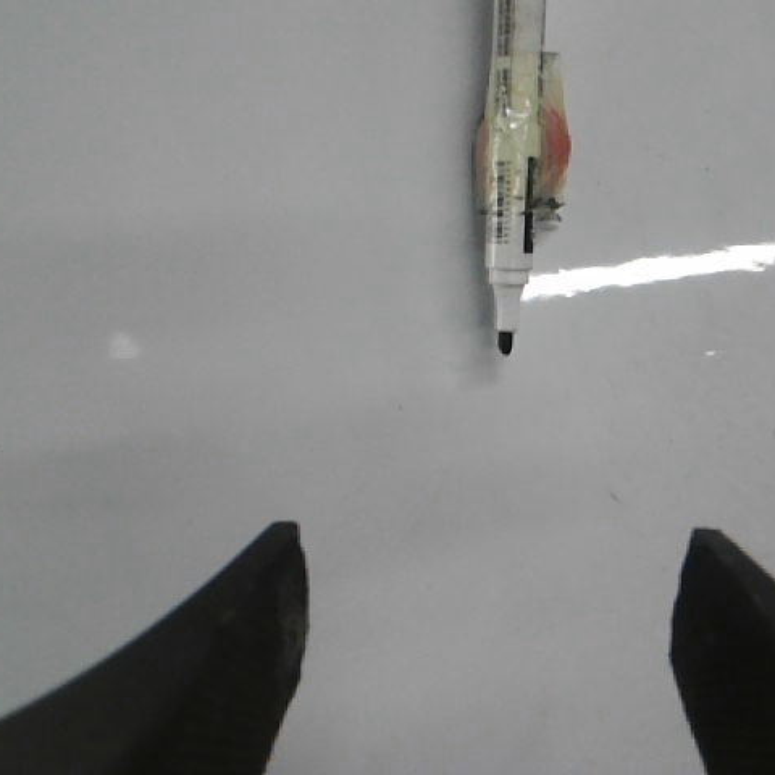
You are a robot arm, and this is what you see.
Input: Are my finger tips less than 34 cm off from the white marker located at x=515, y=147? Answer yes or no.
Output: Yes
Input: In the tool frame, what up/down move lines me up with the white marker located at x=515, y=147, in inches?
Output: Up by 1.9 in
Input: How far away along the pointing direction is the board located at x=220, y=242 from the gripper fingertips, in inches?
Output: 6.0 in
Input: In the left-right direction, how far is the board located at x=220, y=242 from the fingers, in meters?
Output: Left by 0.084 m
